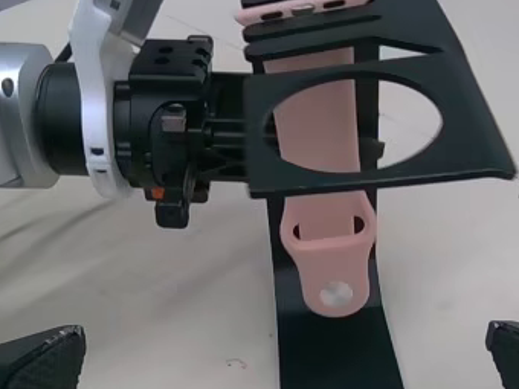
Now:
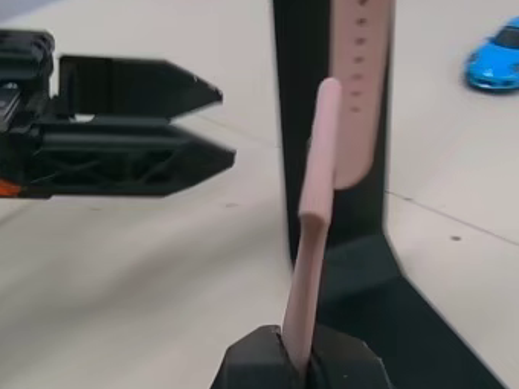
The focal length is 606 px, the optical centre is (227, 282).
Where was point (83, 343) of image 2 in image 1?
[187, 259]
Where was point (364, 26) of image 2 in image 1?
moved
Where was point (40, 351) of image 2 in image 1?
[150, 263]
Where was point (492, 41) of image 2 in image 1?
out of view
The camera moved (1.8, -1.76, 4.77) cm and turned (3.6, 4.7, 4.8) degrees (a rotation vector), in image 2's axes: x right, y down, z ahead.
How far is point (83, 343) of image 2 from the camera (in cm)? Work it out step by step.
Match in image 1: (187, 259)
Lens distortion: small
Corrected for the turn = (187, 259) rotated by (-3.6, -4.7, -4.8) degrees = (137, 303)
Parallax in x = 137 - 83 = 54 px
Pixels from centre = 137 - 227 = -90 px
Depth = (focal length × move right - pixels from centre × move ahead) / parallax = (606 × 1.8 - (-90) × 4.77) / 54 = (1090.8 - (-429.3)) / 54 = 1520.1 / 54 = 28.1 cm
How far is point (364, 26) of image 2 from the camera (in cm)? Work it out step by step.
Match in image 1: it moved, so can't triangulate
Depth ≈ 20.0 cm
